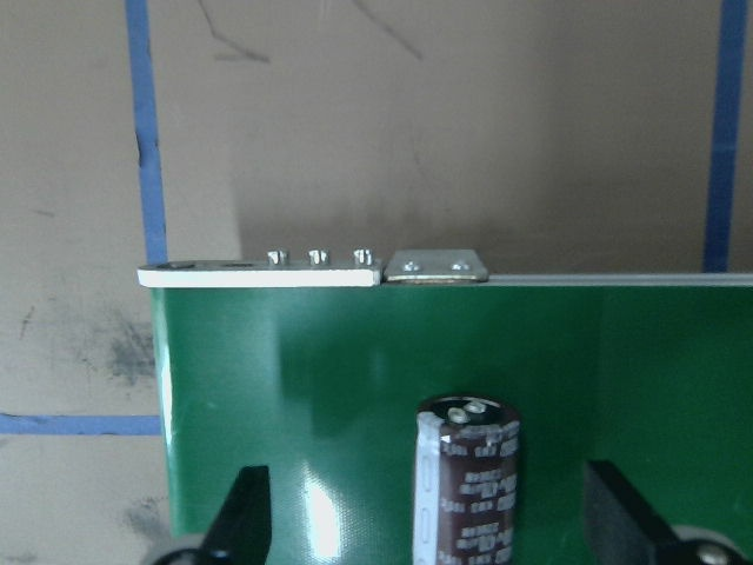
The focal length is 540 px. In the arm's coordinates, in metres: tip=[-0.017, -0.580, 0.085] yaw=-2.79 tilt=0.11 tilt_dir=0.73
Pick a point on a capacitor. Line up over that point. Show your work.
Capacitor: pixel (466, 441)
Where the gripper would land: (422, 470)
Offset right in the image ≈ 0.013 m
Offset up in the image ≈ 0.011 m
Image right, in the arm's axes = (cos(yaw), sin(yaw)) = (cos(-2.79), sin(-2.79)) = (-0.939, -0.344)
Image up, in the arm's axes = (-sin(yaw), cos(yaw)) = (0.344, -0.939)
Move = offset right × image right + offset up × image up = 0.013 × (-0.939, -0.344) + 0.011 × (0.344, -0.939) = (-0.008, -0.015) m
New position = tip + move = (-0.017, -0.580) + (-0.008, -0.015) = (-0.025, -0.595) m
Length of the move = √((-0.008)² + (-0.015)²) = 0.017 m
Already lined up (within 0.02 m)? 0.017 < 0.02, so yes
